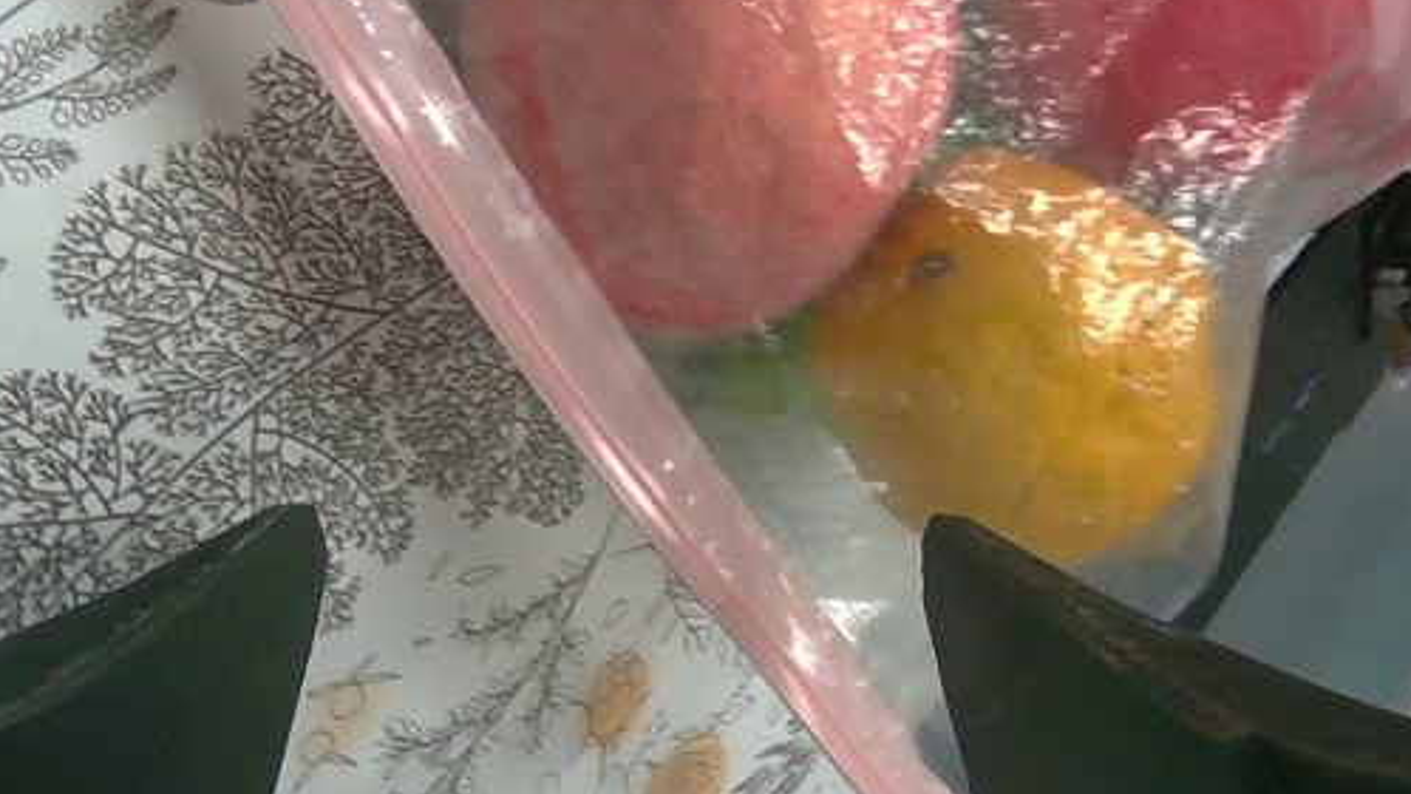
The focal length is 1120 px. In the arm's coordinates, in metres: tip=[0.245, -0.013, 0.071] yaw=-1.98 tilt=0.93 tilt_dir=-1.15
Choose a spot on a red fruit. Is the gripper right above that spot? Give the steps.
Red fruit: pixel (712, 43)
Where the gripper would land: (392, 443)
Gap right in the picture ≈ 0.013 m
Gap up in the picture ≈ 0.063 m
Picture right, in the arm's axes = (cos(yaw), sin(yaw)) = (cos(-1.98), sin(-1.98)) = (-0.398, -0.917)
Picture up, in the arm's axes = (-sin(yaw), cos(yaw)) = (0.917, -0.398)
Move = gap right * picture right + gap up * picture up = 0.013 * (-0.398, -0.917) + 0.063 * (0.917, -0.398) = (0.053, -0.037) m
Goal = tip + move = (0.245, -0.013) + (0.053, -0.037) = (0.298, -0.050) m
Length of the move = sqrt(0.053^2 + (-0.037)^2) = 0.065 m
Lined up (within 0.02 m)? 0.065 >= 0.02, so no
